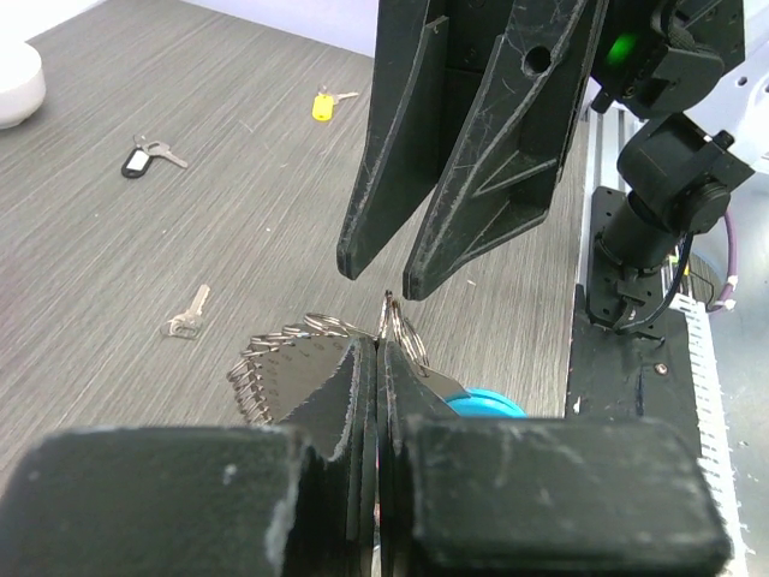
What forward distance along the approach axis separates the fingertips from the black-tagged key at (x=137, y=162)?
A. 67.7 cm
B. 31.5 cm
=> B. 31.5 cm
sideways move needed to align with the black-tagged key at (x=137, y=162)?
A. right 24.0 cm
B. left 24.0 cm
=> B. left 24.0 cm
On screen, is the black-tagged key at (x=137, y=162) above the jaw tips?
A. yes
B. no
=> A. yes
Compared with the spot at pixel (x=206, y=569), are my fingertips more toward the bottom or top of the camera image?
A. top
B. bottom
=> A. top
